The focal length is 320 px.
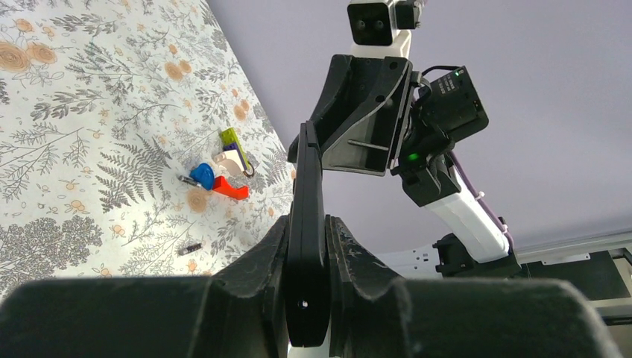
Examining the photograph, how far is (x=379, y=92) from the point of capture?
0.851 ft

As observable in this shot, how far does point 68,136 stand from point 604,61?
0.95 meters

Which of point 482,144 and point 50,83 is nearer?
point 50,83

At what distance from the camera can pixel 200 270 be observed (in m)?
0.54

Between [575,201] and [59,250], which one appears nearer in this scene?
[59,250]

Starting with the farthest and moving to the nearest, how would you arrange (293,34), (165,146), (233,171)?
1. (293,34)
2. (233,171)
3. (165,146)

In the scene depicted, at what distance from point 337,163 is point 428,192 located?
0.631 ft

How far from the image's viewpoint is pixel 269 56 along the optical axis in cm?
84.0

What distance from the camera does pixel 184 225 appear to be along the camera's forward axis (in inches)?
21.42

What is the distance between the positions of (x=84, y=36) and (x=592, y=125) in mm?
980

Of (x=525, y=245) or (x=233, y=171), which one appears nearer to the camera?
(x=233, y=171)

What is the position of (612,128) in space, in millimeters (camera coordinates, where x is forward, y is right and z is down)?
(676, 630, -115)

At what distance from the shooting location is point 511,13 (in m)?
0.65

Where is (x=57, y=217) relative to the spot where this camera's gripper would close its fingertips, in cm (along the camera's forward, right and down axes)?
(23.9, -31.7, 2.4)

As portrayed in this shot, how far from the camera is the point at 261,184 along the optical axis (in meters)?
0.76

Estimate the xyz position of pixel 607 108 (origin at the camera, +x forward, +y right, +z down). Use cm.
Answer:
(66.3, 60.7, -15.4)

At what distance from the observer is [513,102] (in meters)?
0.71

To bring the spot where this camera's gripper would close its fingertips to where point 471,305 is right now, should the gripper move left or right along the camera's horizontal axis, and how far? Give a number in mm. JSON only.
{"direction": "right", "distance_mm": 18}

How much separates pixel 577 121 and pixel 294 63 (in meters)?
0.66

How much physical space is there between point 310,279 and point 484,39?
0.77 metres

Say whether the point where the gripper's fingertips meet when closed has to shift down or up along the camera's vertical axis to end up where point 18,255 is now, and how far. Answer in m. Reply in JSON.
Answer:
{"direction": "down", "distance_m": 0.061}

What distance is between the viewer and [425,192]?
396 millimetres

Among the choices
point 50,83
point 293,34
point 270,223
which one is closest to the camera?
point 50,83

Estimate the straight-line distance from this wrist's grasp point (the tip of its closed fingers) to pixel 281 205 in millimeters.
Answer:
667

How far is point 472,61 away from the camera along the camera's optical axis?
2.310 ft

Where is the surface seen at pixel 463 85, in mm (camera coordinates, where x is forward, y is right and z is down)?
(322, 147, -98)

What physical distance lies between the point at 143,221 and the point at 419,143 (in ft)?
1.35
